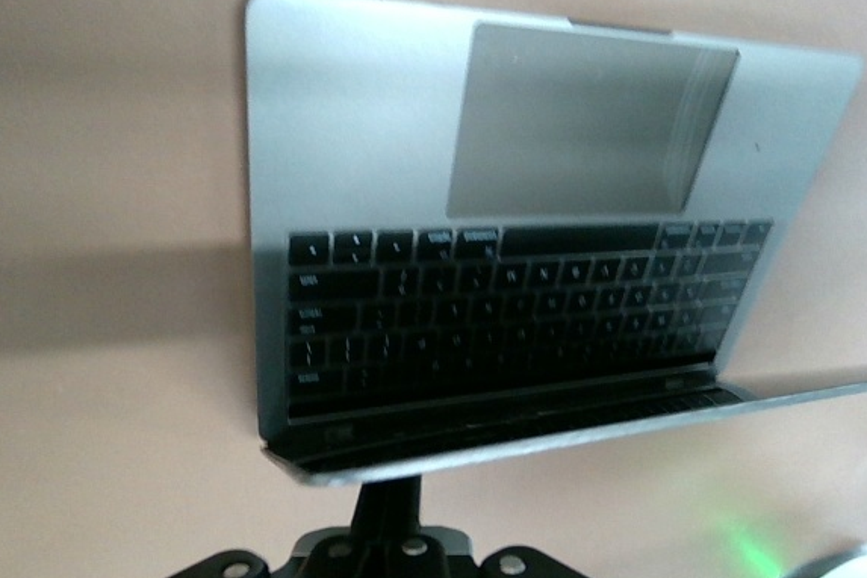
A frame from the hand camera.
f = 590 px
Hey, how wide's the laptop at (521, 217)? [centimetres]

I'd estimate 20 cm.

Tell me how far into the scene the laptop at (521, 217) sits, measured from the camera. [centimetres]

About 28 cm from the camera.

